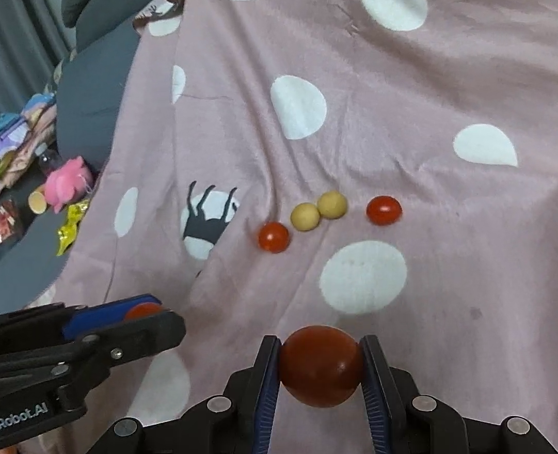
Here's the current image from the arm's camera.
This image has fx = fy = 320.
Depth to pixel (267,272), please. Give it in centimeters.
27.7 cm
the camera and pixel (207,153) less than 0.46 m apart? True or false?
True
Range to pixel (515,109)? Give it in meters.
0.236 m
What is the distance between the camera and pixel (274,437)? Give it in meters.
0.160 m
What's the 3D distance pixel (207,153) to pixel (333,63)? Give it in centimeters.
16.5 cm
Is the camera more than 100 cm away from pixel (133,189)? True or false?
False
